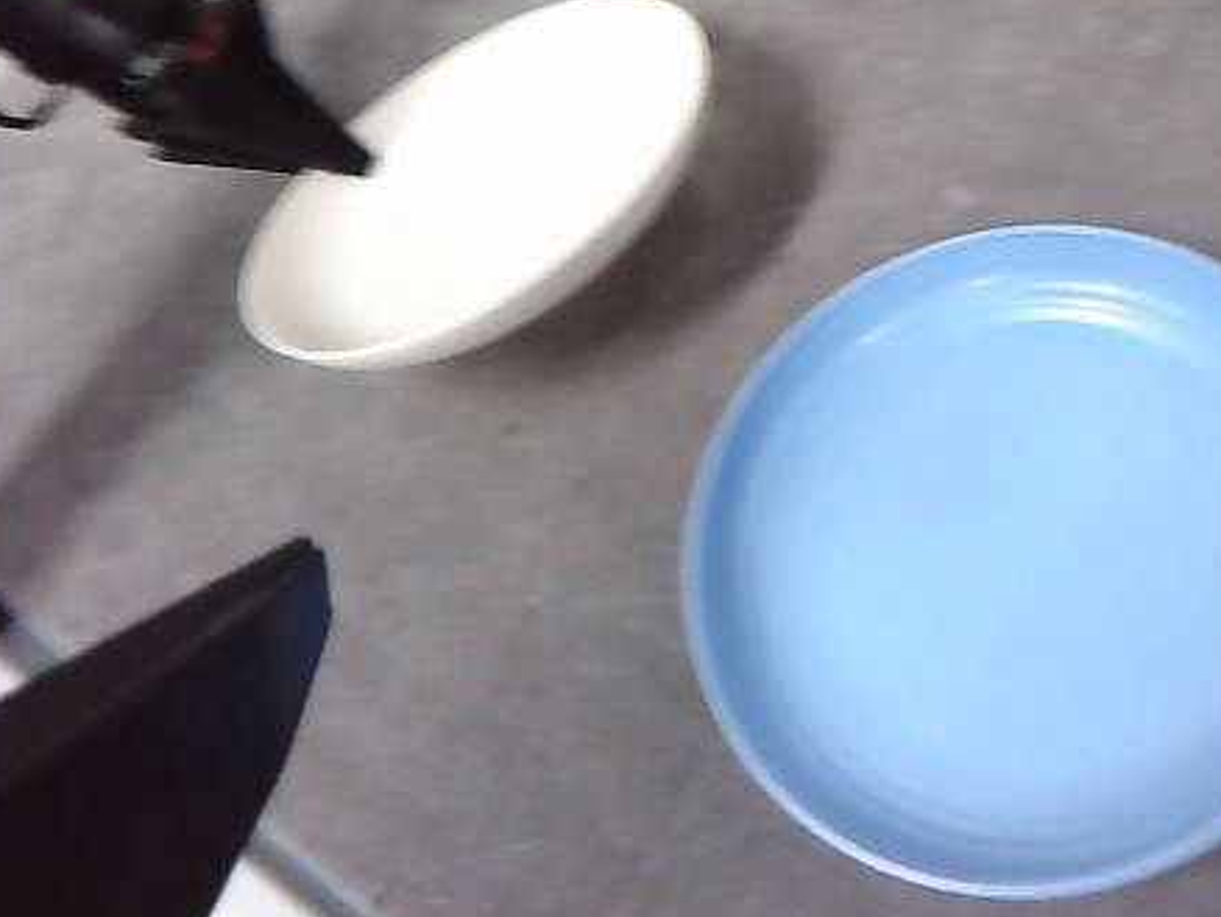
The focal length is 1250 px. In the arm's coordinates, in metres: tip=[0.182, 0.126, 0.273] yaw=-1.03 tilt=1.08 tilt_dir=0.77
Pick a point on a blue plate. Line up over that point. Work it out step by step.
Blue plate: at (1049, 561)
Where the gripper would land: below the image
Gap right in the image ~ -0.019 m
Gap up in the image ~ 0.108 m
Image right, in the arm's axes = (cos(yaw), sin(yaw)) = (cos(-1.03), sin(-1.03)) = (0.515, -0.857)
Image up, in the arm's axes = (-sin(yaw), cos(yaw)) = (0.857, 0.515)
Move = gap right * image right + gap up * image up = -0.019 * (0.515, -0.857) + 0.108 * (0.857, 0.515) = (0.083, 0.072) m
Target = tip + move = (0.182, 0.126) + (0.083, 0.072) = (0.265, 0.198) m
Length of the move = sqrt(0.083**2 + 0.072**2) = 0.110 m
Lined up before moving (within 0.02 m)? 0.110 >= 0.02, so no
